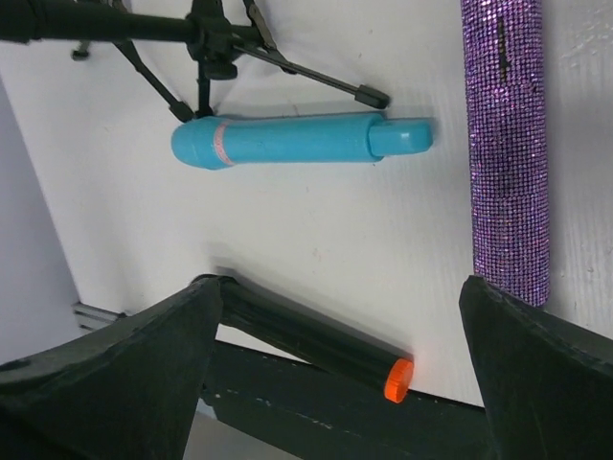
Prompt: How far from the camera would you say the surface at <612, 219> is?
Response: Depth: 20.5 centimeters.

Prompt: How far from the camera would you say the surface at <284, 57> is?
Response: Depth: 29.1 centimeters.

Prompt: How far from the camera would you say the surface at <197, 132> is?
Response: Depth: 35.2 centimeters.

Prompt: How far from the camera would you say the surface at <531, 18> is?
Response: Depth: 18.3 centimeters.

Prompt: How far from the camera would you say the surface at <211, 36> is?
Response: Depth: 27.0 centimeters.

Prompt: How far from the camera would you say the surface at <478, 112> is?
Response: Depth: 20.5 centimeters.

